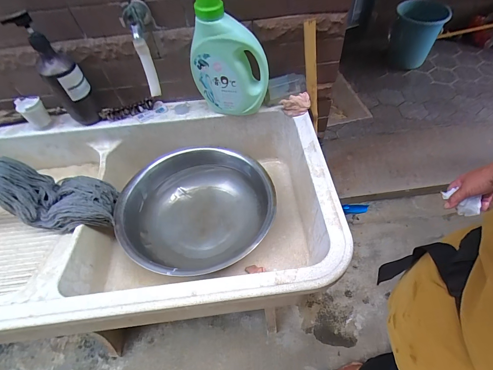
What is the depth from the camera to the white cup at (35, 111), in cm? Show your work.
Edge pixels: (24, 97), (42, 130)
Actual size across the view: about 9.9 cm
Size in pixels = sqrt((42 - 24)^2 + (130 - 97)^2) = 38 px
Focal length: about 270 px
Distance = focal length * actual size / size in pixels = 270 * 9.9 / 38 = 70.3 cm
